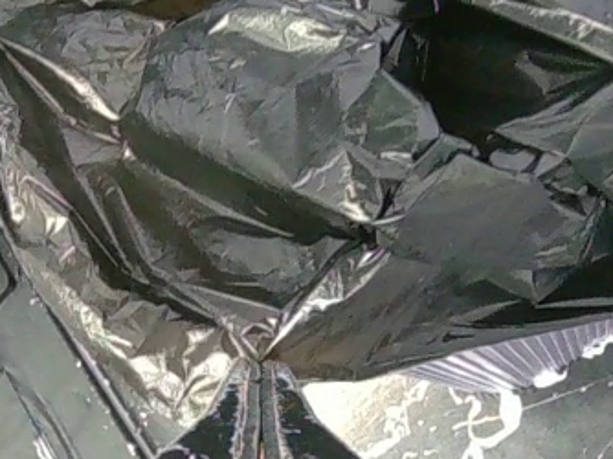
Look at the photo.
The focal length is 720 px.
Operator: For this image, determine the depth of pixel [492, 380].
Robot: 409 mm.
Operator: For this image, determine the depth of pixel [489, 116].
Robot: 160 mm.
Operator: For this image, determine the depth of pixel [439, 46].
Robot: 176 mm.
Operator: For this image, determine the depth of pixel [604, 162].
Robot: 134 mm.
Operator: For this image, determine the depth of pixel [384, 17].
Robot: 153 mm.
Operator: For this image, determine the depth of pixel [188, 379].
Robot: 156 mm.
